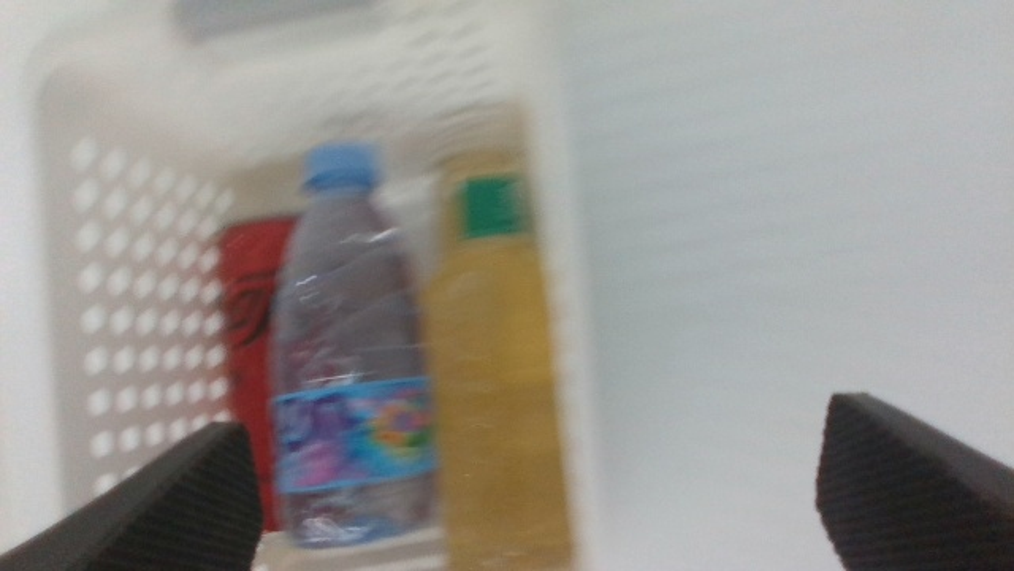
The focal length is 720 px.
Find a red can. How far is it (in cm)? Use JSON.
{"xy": [251, 243], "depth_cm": 35.1}
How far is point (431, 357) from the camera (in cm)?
29.2
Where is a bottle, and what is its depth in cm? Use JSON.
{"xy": [354, 419], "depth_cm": 28.3}
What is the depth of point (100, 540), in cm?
8.2
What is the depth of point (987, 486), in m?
0.085
